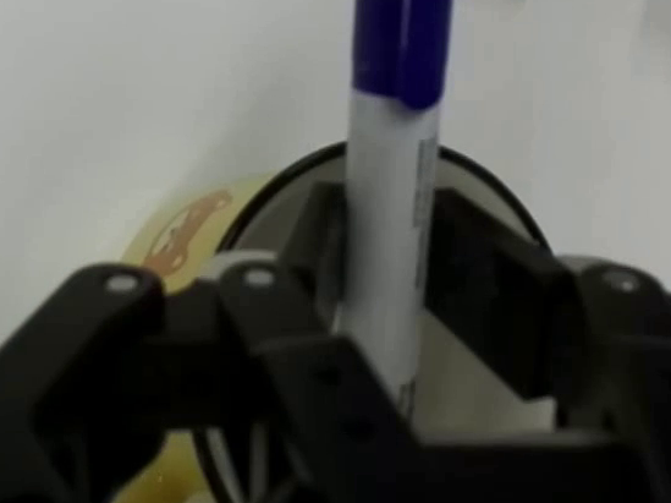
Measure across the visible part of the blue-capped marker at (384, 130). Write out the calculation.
True span ≈ 1.4 cm
Endpoints: (350, 128), (437, 135)
Apparent span = √((437 − 350)² + (135 − 128)²) = 87 px
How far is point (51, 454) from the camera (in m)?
0.095
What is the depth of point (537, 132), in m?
0.321
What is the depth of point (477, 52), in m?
0.314
